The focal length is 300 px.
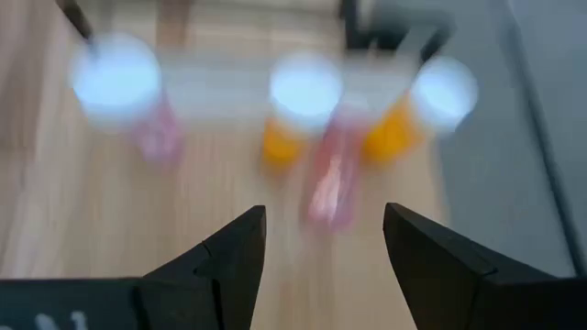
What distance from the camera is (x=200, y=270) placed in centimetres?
6.0

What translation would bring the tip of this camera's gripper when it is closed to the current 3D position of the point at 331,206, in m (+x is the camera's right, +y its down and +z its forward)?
(0.007, 0.003, 0.046)

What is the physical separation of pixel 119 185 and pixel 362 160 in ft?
0.41

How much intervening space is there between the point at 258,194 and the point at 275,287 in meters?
0.04

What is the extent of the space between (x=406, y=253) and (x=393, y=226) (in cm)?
1.1

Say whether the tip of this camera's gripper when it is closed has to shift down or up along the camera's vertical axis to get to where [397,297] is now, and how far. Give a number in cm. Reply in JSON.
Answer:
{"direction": "down", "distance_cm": 4.8}

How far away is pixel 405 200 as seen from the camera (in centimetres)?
16.5

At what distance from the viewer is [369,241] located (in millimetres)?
154

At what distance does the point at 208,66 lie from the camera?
6.50 inches

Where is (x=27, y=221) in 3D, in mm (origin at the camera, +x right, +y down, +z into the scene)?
(-118, 24, 128)

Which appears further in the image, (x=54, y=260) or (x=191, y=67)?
(x=191, y=67)

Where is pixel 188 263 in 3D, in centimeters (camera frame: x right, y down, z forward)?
(-2.3, 2.1, 6.3)

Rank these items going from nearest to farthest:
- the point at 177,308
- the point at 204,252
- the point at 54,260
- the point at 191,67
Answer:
the point at 177,308, the point at 204,252, the point at 54,260, the point at 191,67

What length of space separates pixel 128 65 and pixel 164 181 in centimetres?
5.9

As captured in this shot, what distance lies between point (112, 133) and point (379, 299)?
155 millimetres

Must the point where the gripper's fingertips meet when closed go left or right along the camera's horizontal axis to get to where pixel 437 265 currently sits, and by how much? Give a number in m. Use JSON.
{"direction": "right", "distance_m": 0.023}

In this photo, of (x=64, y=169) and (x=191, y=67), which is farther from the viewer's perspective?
(x=191, y=67)

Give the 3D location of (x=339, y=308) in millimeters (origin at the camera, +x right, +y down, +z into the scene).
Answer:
(20, 68, 141)

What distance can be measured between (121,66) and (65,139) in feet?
0.14

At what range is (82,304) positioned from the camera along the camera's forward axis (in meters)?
0.04

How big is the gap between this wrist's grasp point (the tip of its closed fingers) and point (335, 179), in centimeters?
5.3

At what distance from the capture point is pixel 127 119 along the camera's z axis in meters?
0.15

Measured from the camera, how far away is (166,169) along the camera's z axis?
145mm

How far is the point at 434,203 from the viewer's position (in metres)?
0.17

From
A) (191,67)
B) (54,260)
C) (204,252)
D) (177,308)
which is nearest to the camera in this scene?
(177,308)

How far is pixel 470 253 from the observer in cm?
6.8

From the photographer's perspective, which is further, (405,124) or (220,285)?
(405,124)
